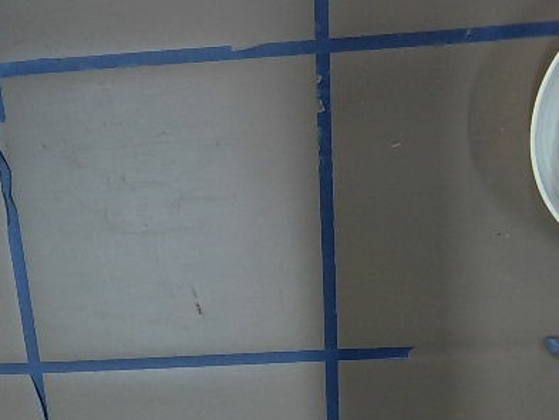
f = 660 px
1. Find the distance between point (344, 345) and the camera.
524 mm
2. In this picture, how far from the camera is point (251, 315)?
515 mm
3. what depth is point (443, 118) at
485 mm
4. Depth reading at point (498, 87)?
482 mm
